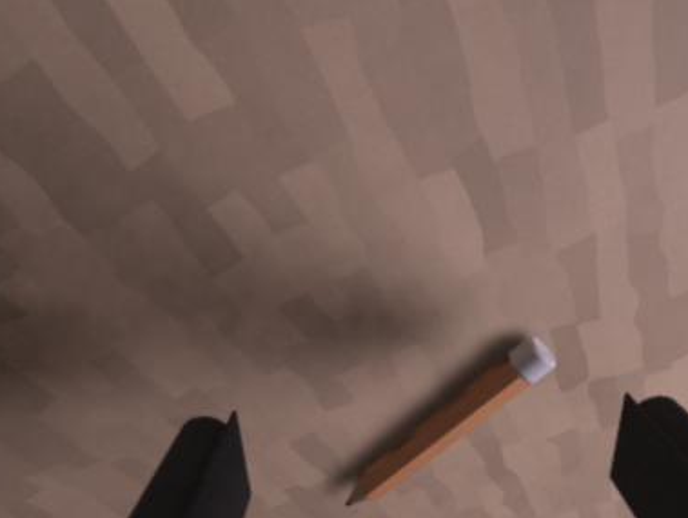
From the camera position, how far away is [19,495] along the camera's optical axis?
0.519 ft

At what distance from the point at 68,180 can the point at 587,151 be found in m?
0.111

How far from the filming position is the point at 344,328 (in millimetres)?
126

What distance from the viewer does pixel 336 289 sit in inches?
4.68

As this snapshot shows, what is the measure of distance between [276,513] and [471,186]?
0.475ft

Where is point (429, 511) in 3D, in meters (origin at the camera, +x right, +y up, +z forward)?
(0.036, -0.104, 0.182)

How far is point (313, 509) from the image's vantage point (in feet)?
0.576

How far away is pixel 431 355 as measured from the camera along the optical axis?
0.133 m

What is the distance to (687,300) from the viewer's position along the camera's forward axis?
127mm

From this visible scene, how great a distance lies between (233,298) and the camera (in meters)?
0.119

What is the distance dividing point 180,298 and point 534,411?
0.388ft

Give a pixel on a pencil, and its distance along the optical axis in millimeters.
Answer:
(456, 418), 137 millimeters

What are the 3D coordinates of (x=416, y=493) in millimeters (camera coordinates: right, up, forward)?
(29, -92, 174)

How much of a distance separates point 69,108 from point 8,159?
17mm

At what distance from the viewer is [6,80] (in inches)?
3.56
